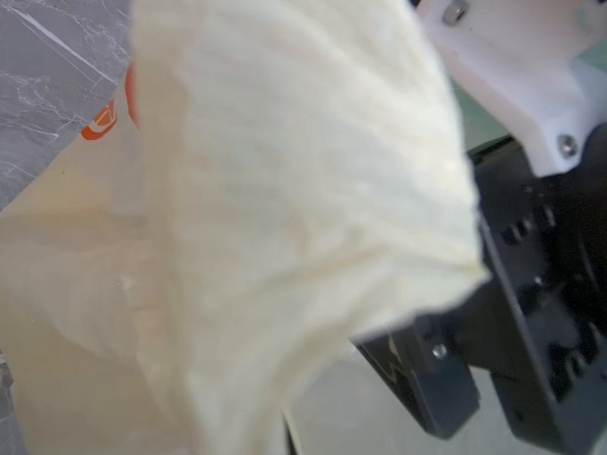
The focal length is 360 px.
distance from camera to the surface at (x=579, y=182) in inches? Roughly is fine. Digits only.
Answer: 4
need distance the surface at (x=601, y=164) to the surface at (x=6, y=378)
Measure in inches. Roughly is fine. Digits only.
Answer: 12
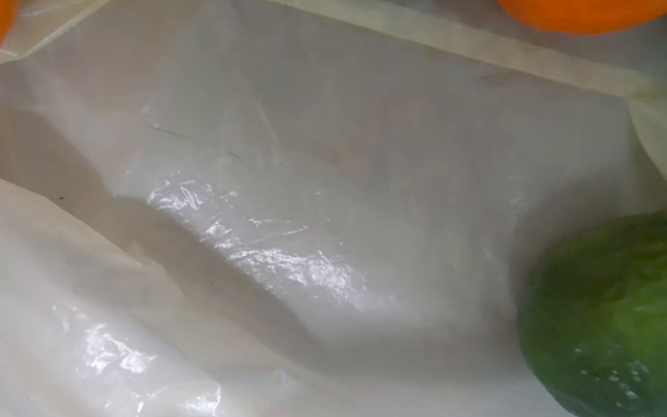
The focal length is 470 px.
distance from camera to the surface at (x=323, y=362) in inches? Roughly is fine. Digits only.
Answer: 7
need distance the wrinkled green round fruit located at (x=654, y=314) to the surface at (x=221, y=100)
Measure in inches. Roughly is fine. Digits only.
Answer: 6
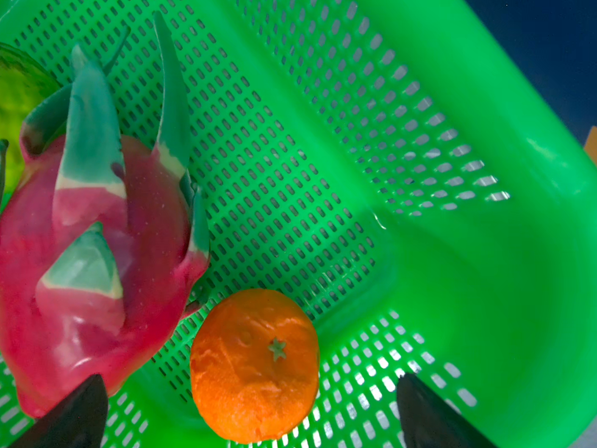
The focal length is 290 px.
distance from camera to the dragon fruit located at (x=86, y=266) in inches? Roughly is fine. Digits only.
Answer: 3
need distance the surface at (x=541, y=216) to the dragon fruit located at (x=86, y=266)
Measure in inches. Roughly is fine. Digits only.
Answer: 6
